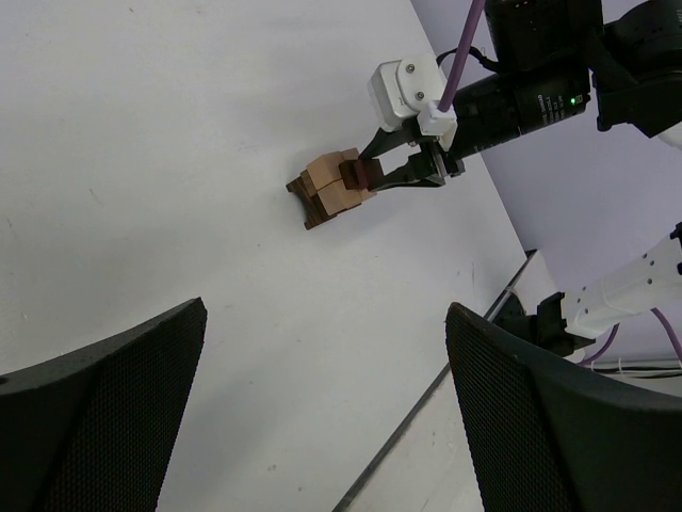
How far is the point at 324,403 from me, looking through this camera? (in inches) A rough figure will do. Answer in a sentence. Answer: The depth of the point at 324,403 is 18 inches.
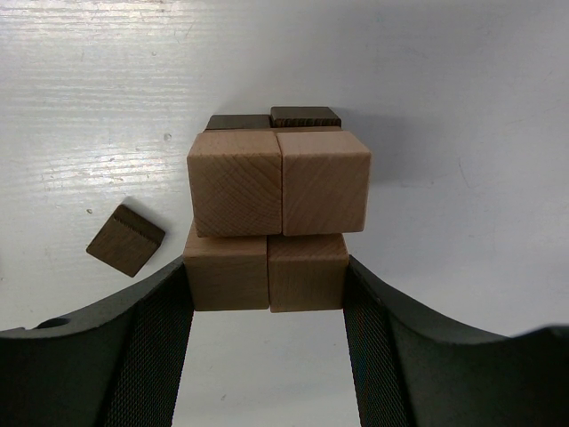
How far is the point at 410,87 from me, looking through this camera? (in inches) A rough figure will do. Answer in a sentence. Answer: The depth of the point at 410,87 is 7 inches.
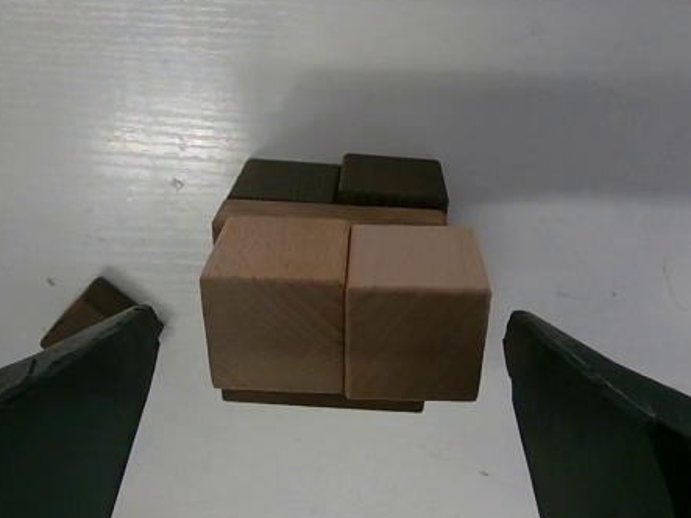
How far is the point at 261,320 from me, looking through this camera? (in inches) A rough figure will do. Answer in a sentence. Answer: The depth of the point at 261,320 is 5 inches.
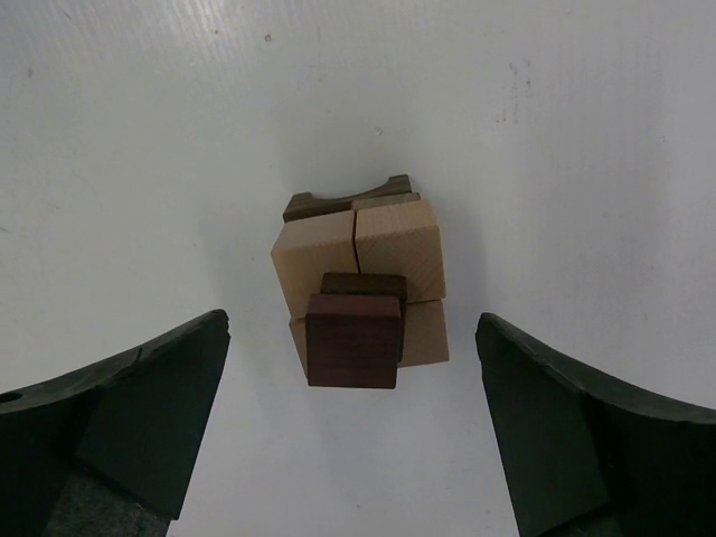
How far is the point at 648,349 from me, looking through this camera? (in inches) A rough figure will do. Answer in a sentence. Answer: The depth of the point at 648,349 is 10 inches.
